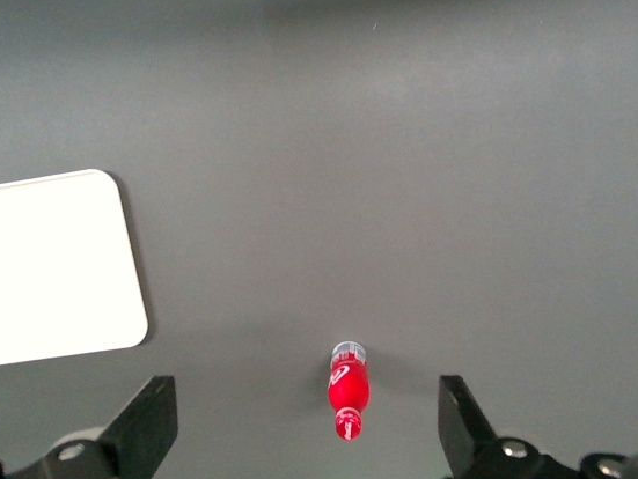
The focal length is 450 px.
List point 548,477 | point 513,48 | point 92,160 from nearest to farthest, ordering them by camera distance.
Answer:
1. point 548,477
2. point 513,48
3. point 92,160

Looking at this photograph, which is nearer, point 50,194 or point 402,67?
point 402,67

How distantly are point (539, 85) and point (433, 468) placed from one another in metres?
0.585

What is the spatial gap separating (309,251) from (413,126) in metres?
0.229

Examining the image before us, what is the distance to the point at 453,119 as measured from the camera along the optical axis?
0.607 meters

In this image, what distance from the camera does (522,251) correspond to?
629 millimetres

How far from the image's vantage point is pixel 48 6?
1.994 feet

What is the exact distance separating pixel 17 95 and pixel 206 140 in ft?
0.905

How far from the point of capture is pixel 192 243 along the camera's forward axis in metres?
0.654

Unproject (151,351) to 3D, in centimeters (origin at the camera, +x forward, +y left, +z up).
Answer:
(68.1, 25.3, -16.9)

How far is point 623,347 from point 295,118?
1.906 ft

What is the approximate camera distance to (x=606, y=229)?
617 mm

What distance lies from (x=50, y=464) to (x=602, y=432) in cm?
78.3

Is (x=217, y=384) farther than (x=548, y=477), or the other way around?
(x=217, y=384)

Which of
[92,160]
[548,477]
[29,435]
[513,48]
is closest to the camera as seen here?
[548,477]

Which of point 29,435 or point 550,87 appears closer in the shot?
point 550,87

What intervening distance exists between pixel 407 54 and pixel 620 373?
0.558 meters

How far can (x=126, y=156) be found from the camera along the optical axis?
639 millimetres

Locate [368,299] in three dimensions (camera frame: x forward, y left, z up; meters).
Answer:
(0.654, -0.073, -0.087)

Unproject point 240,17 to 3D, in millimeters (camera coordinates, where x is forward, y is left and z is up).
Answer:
(603, 108, 303)

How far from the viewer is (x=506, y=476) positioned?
87 mm

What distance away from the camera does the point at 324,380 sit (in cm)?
67.4

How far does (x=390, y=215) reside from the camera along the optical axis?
2.076 feet
